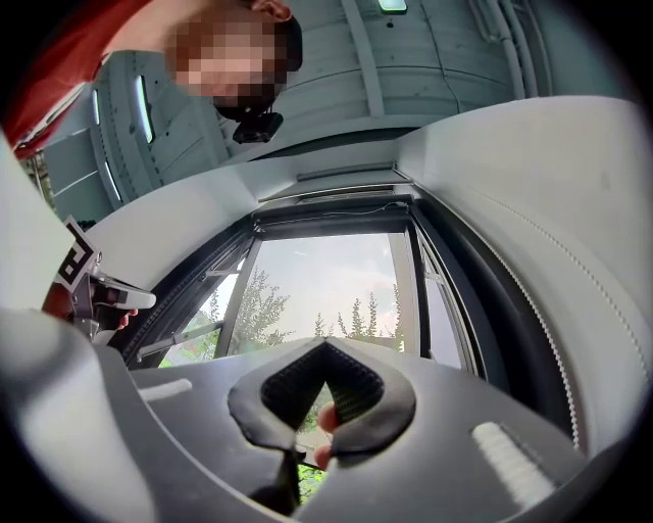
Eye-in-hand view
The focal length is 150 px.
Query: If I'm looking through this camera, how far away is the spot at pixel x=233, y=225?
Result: Measured from the camera, the spot at pixel x=233, y=225 is 60.4 cm away.
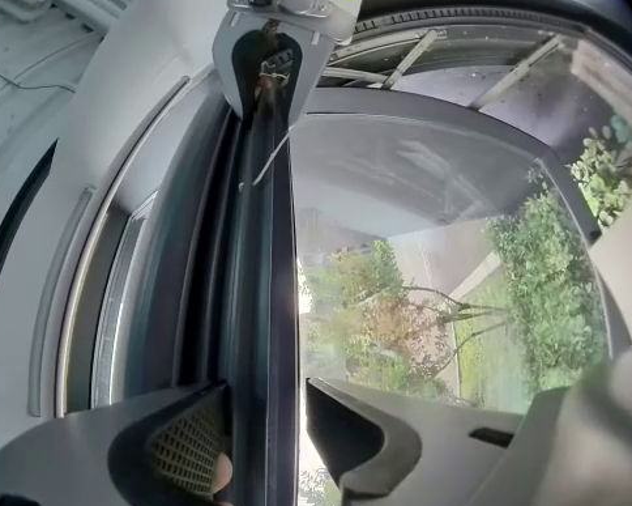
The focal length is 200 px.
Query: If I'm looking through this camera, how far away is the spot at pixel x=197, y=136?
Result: Measured from the camera, the spot at pixel x=197, y=136 is 13.1 cm away.
